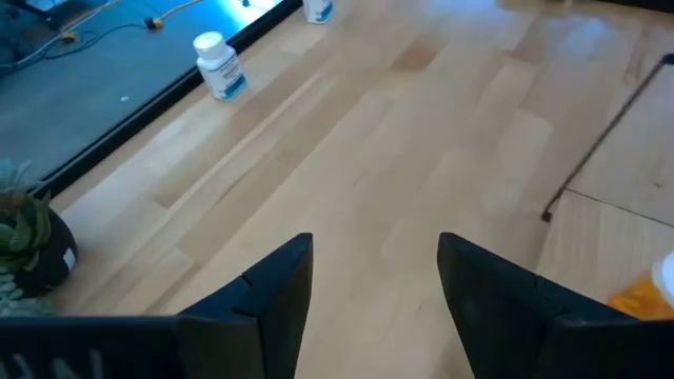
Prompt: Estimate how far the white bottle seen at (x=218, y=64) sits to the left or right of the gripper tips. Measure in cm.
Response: Best guess: 17.6 centimeters to the left.

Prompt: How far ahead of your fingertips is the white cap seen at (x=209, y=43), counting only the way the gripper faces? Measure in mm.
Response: Close to 390 millimeters.

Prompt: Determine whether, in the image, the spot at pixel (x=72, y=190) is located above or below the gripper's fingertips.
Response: The spot at pixel (x=72, y=190) appears above the gripper's fingertips in the image.

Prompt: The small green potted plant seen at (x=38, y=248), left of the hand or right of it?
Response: From what I can see, left.

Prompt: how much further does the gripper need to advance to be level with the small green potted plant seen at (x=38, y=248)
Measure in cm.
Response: Roughly 17.7 centimeters ahead of the tips.

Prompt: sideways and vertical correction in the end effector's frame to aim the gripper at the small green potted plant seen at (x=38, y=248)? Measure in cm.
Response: Shift 28.9 centimeters to the left and 10.0 centimeters down.

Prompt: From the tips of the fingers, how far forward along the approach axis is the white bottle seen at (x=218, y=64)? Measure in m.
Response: 0.394 meters in the pointing direction.

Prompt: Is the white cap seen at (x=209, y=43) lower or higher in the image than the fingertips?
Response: In the image, the white cap seen at (x=209, y=43) appears higher than the fingertips.

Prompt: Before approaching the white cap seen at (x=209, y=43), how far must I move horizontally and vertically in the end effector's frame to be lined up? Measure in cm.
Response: The sideways and vertical offset from the gripper's axis to the white cap seen at (x=209, y=43) is 18.4 centimeters to the left and 8.8 centimeters up.

